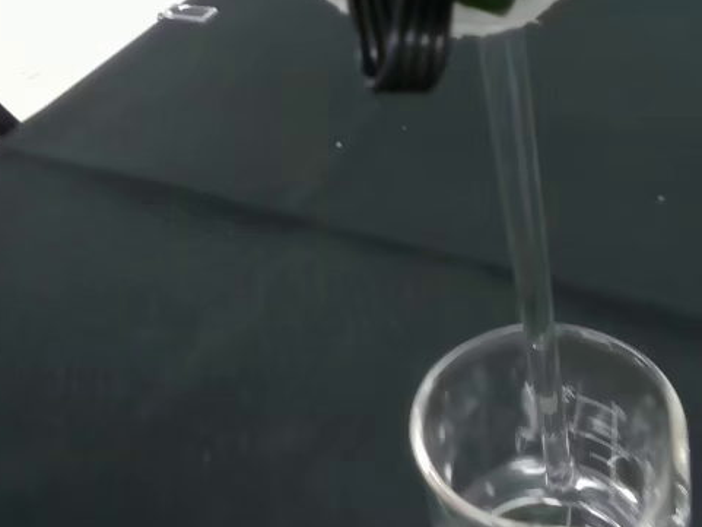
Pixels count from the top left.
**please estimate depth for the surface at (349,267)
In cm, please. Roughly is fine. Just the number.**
43

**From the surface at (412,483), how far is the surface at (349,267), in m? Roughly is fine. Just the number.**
0.13

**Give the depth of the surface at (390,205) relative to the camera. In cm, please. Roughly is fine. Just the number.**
46

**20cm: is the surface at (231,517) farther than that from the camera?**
Yes.

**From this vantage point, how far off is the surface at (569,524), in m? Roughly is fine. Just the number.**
0.28

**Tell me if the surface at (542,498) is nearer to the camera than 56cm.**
Yes.

